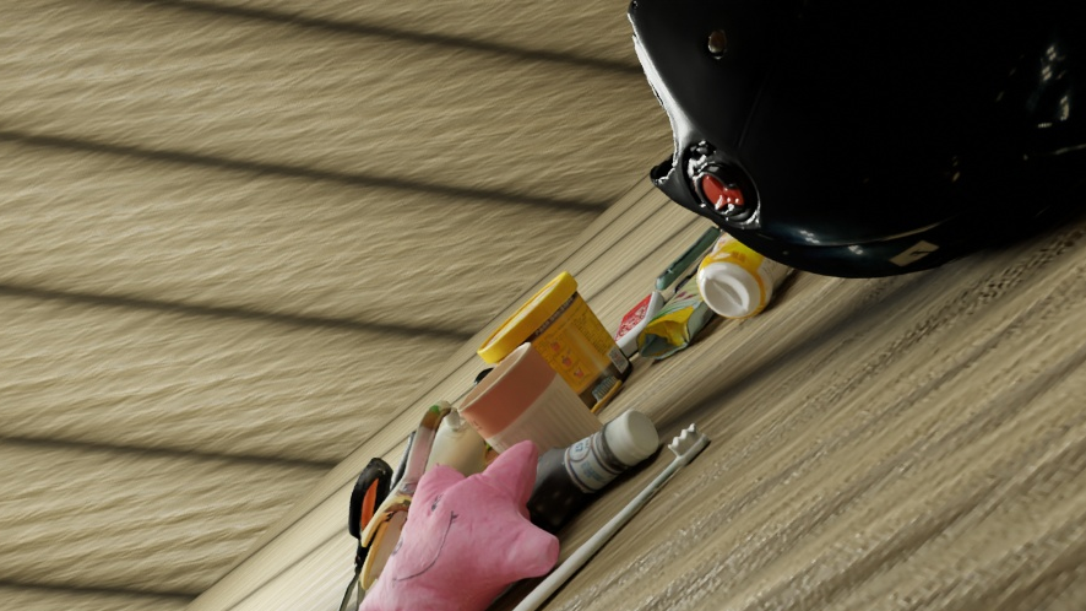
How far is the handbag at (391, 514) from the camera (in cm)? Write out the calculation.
Endpoints: (488, 446), (357, 583)
Actual size ≈ 16.3 cm
Size in pixels = √((488 - 357)² + (583 - 446)²) = 190 px
Focal length ≈ 1120 px
Depth = focal length · actual size / size in pixels = 1120 · 16.3 / 190 = 96.1 cm
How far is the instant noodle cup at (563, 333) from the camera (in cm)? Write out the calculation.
Endpoints: (519, 309), (606, 405)
Actual size ≈ 12.8 cm
Size in pixels = √((606 - 519)² + (405 - 309)²) = 130 px
Depth = focal length · actual size / size in pixels = 1120 · 12.8 / 130 = 110.3 cm
